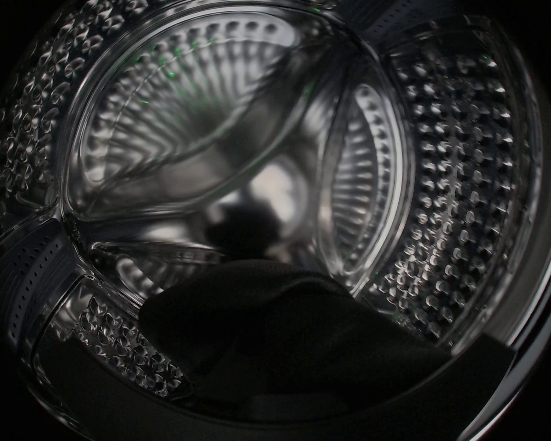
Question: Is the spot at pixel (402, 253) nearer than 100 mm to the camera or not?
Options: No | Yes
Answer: No

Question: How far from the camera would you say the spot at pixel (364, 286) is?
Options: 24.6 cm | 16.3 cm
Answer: 24.6 cm

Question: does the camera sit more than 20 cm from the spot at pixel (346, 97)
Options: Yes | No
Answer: No

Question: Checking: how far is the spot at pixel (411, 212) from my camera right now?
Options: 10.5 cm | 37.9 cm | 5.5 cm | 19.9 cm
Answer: 19.9 cm

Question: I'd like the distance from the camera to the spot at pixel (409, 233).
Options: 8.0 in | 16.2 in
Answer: 8.0 in

